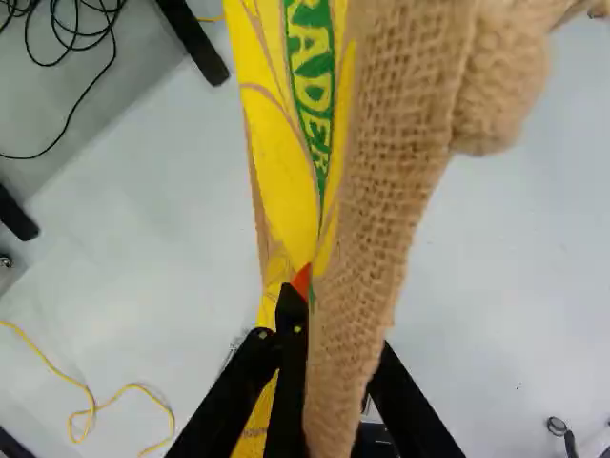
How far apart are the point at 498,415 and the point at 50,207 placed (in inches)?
79.19

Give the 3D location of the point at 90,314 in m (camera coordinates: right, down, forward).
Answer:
(-0.886, 0.303, 0.887)

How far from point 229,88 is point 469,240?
0.943 metres

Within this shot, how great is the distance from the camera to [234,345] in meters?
0.918

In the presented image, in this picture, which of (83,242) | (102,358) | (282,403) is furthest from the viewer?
(102,358)

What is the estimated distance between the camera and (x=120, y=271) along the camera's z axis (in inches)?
33.21

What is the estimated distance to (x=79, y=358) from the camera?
0.936m

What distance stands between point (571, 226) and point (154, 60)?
1.496m

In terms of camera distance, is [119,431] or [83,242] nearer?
[83,242]

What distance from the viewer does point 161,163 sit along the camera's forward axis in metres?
0.749

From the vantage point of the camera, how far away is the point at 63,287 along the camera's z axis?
0.860 metres

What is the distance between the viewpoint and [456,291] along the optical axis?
85.6cm

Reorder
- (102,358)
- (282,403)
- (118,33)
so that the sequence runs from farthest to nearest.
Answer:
1. (102,358)
2. (118,33)
3. (282,403)

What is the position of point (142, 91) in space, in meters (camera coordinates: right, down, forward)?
(-0.530, -0.455, 0.696)

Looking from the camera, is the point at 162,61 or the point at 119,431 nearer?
the point at 162,61

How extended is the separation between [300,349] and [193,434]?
0.174 ft

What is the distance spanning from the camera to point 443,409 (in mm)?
999

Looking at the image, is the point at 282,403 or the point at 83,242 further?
the point at 83,242

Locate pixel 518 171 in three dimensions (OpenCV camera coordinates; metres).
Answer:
(0.682, -0.222, 0.747)

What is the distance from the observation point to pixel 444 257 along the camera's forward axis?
82.1cm

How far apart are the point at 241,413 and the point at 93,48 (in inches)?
42.48

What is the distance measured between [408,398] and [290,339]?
6.1cm

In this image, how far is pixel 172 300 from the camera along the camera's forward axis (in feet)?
2.861
